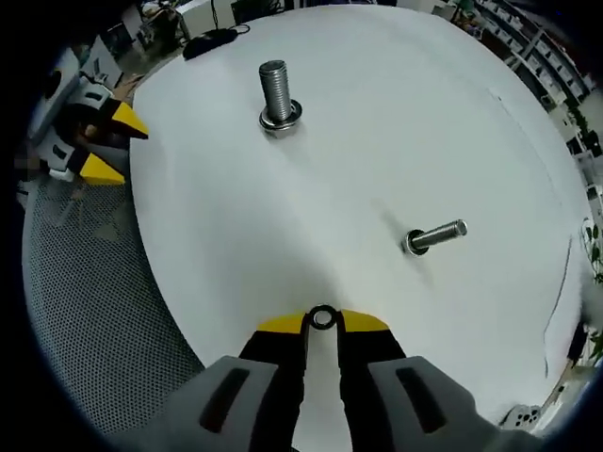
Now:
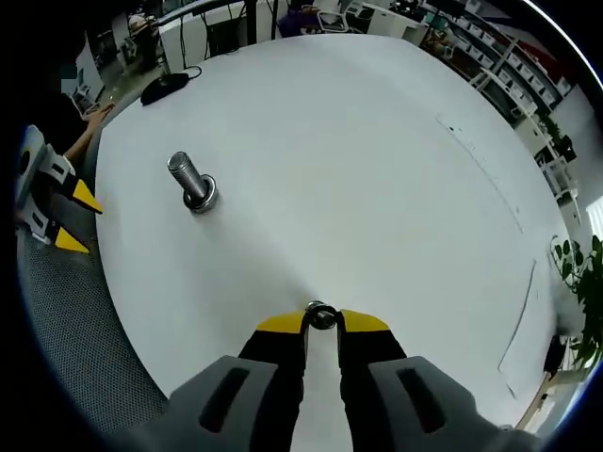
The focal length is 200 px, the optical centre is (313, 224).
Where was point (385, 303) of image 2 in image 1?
[473, 245]
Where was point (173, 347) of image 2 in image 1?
[230, 305]
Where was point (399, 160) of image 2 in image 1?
[465, 116]
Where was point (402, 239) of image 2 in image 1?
[480, 185]
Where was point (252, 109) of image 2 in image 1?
[319, 56]
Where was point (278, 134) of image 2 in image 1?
[353, 76]
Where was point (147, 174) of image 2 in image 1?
[201, 111]
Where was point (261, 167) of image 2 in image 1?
[343, 101]
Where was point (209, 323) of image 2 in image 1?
[288, 266]
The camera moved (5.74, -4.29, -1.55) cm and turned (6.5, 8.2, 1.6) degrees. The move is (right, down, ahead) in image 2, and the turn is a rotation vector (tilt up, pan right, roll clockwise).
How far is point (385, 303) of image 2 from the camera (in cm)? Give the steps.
In image 1: (473, 245)
Lens distortion: too large to triangulate
Depth ≈ 17.0 cm
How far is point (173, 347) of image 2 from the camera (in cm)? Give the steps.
In image 1: (230, 305)
Lens distortion: too large to triangulate
Depth ≈ 12.8 cm
